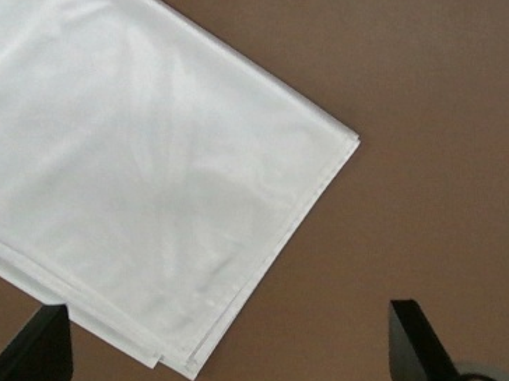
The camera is 59 centimetres above the table.
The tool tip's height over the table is 43 centimetres.
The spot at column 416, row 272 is 0 centimetres above the table.
